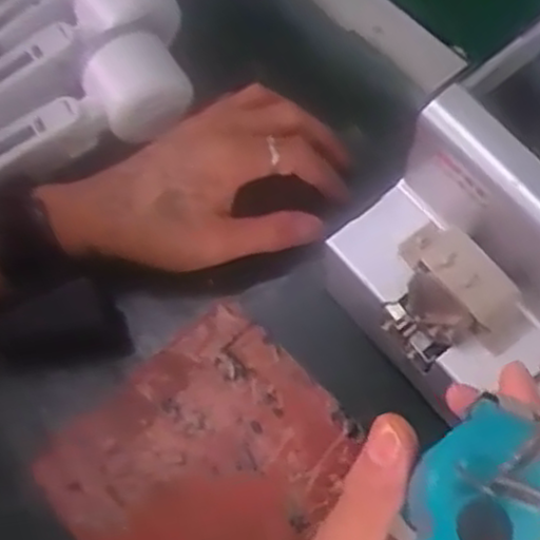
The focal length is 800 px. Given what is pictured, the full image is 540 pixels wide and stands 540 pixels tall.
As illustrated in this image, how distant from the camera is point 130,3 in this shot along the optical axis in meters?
0.514

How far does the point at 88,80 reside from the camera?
1.637 ft

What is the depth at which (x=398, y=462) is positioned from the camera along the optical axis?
273 millimetres

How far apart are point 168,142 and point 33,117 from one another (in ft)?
0.293

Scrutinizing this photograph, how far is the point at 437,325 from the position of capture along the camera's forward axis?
1.267 ft

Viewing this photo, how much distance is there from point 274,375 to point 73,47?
24.5 cm

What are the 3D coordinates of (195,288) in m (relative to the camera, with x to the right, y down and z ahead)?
(-0.044, 0.011, 0.478)

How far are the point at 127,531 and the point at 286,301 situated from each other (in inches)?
6.68

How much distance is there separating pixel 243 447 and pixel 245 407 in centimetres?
2.1

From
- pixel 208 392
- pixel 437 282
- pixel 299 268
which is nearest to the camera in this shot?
pixel 437 282

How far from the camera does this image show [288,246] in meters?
0.478

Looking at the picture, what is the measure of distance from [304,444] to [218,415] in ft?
0.156

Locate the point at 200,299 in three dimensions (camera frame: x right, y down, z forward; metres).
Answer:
(-0.042, 0.018, 0.483)

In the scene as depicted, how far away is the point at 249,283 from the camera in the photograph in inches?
19.07

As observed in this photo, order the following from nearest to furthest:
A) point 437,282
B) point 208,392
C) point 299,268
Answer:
point 437,282, point 208,392, point 299,268

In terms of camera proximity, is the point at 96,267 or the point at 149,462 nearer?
the point at 149,462

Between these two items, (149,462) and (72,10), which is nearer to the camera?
(149,462)

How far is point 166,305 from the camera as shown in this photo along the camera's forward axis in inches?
18.88

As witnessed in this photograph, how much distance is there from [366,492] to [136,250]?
22.6 cm

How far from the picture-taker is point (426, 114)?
1.176 feet

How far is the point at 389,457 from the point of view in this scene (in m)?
0.276

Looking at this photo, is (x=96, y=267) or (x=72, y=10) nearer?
(x=96, y=267)

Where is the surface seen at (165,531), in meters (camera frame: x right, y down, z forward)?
(-0.053, 0.133, 0.404)
